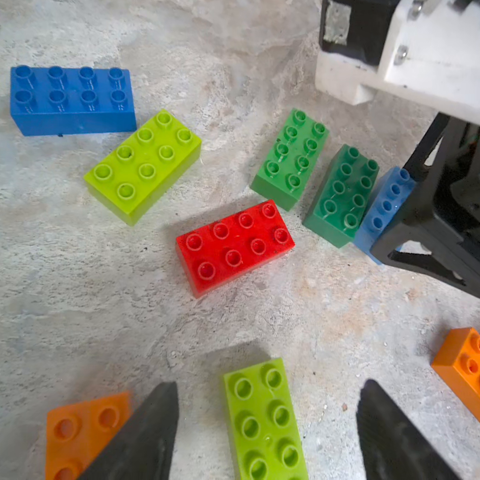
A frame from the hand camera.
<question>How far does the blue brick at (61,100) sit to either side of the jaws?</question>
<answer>Left 115 mm.</answer>
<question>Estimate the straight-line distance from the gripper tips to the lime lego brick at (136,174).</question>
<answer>129 mm.</answer>
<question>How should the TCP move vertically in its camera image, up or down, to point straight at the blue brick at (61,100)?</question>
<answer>Up.</answer>
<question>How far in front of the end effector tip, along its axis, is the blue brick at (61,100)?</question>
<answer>119 mm.</answer>
